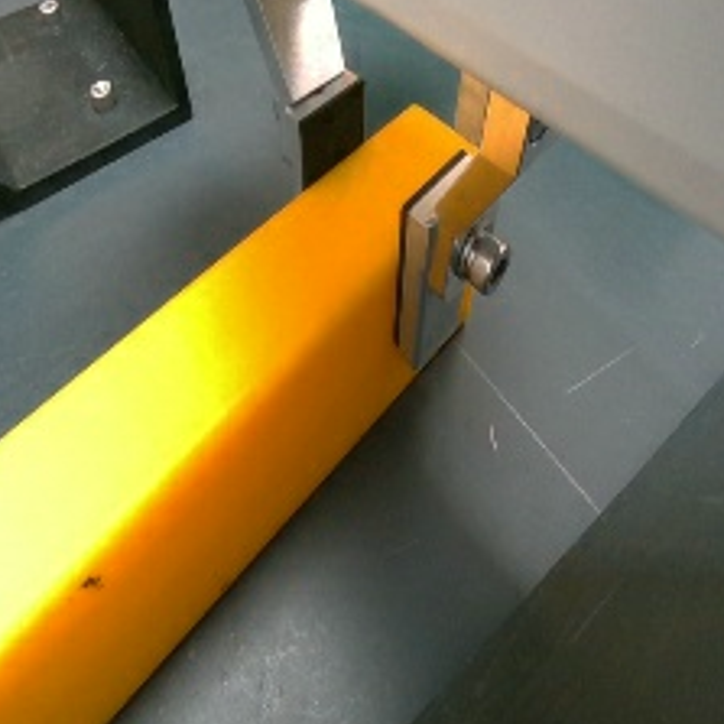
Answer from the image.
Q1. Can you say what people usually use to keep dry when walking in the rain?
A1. An umbrella or a raincoat

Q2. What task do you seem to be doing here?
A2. I seem to be lining up my gripper to grasp or handle a yellow-orange bar.

Q3. Is the orange block at pixel (186, 488) more in the foreground than the point at (11, 163)?
A3. yep

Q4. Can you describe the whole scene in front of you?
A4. A long, glossy yellow-orange bar runs diagonally across a dark grey, scratched surface. At its far end there is a metal piece with a shiny bolt, and another metal part with a dark tip is nearby. A black part with small screws is in the upper left corner, and a smooth grey shape covers the upper right.

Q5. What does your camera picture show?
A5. It shows a yellow-orange bar lying on a dark grey surface, with metal gripper-like parts near its far end.

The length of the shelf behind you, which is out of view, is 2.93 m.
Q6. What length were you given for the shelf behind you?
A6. 2.93 m

